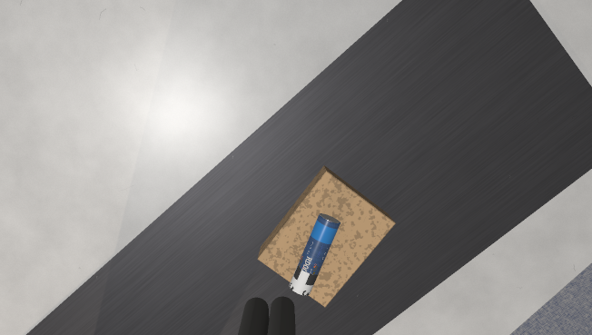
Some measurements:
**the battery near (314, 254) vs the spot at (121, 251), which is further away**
The spot at (121, 251)

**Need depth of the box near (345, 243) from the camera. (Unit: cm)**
32.8 cm

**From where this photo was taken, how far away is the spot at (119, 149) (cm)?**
35.3 cm

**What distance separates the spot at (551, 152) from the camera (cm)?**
34.9 cm

